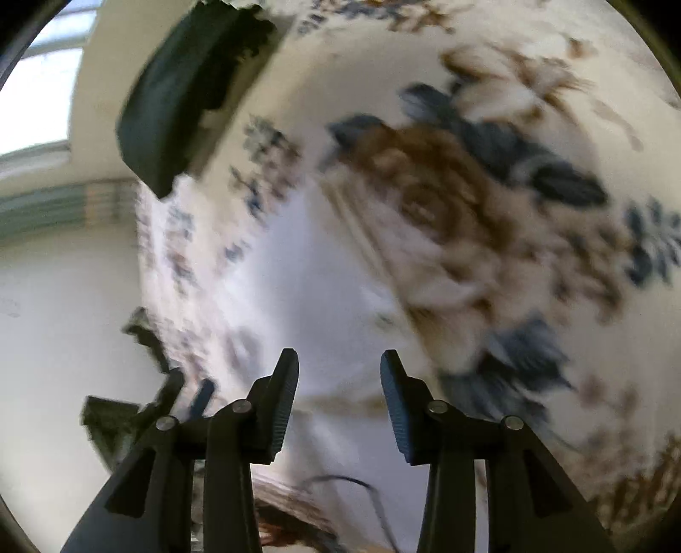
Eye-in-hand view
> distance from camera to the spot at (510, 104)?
4.6 inches
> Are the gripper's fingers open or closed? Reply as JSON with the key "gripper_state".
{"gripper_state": "open"}
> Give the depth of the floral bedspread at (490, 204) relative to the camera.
5.9 inches
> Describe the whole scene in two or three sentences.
A black two-fingered gripper is held over a bed covered in a cream fabric printed with brown flowers and blue-grey leaves. A piece of white cloth lies beneath the fingers, and a dark cloth item sits farther back. A bright window and pale walls are visible on the left side.
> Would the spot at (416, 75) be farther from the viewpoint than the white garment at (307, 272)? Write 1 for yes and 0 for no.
0
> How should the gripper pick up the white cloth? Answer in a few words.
Pinch an edge and lift gently.
